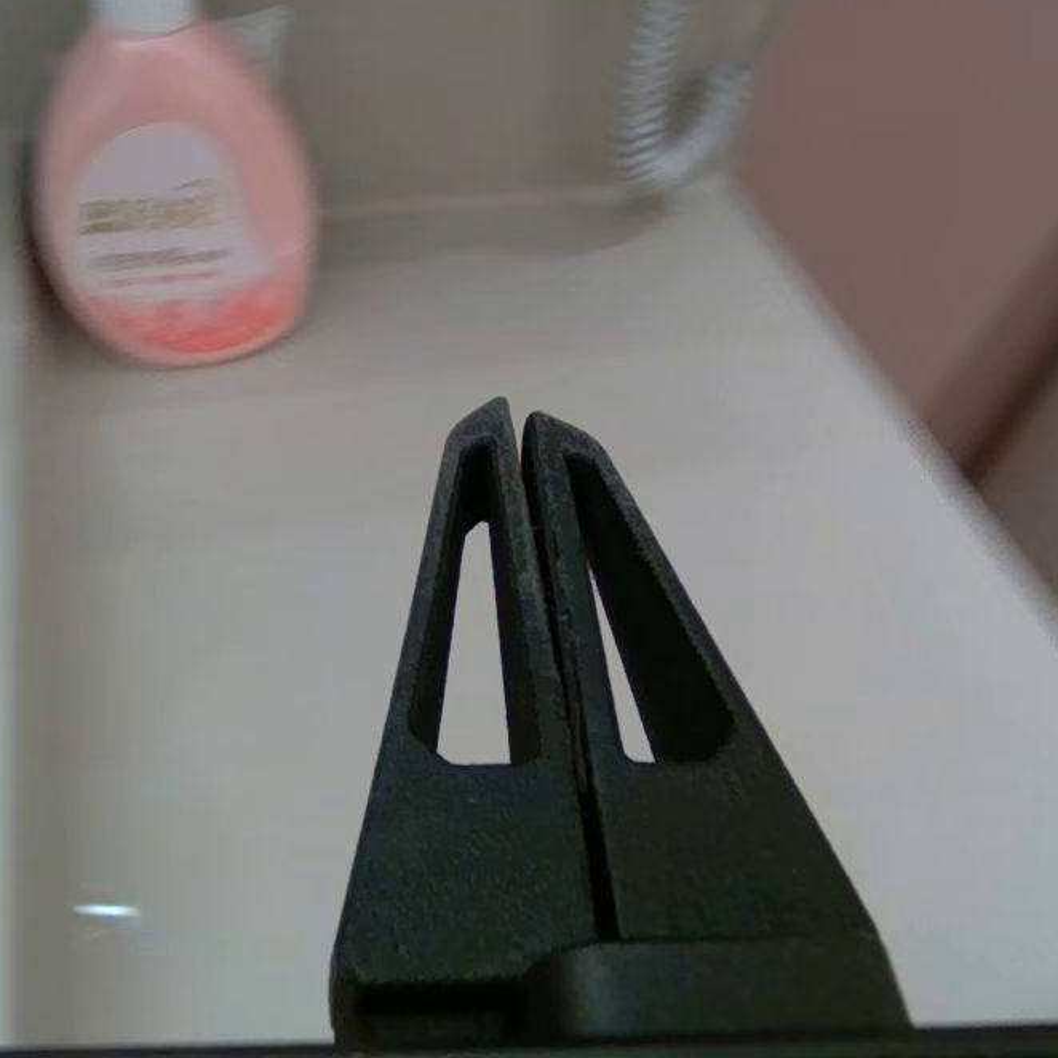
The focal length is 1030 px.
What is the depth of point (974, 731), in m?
0.370
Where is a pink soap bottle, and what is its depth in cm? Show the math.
Position in the image: (175, 187)
Opposite edges: (38, 141), (298, 132)
Apparent size = sqrt((298 - 38)^2 + (141 - 132)^2) = 260 px
Actual size: about 9.8 cm
Depth = focal length * actual size / apparent size = 1030 * 9.8 / 260 = 38.8 cm
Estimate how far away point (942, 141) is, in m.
0.633
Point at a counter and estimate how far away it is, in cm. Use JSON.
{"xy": [414, 385], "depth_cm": 46.2}
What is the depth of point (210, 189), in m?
0.397
